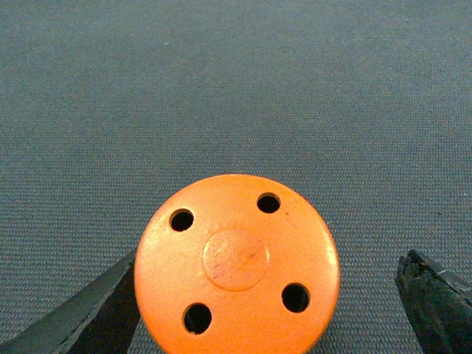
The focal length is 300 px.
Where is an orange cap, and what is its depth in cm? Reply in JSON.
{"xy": [237, 267], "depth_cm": 7.0}
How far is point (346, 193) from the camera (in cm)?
16.3
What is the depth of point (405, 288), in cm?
9.5
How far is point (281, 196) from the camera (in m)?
0.075
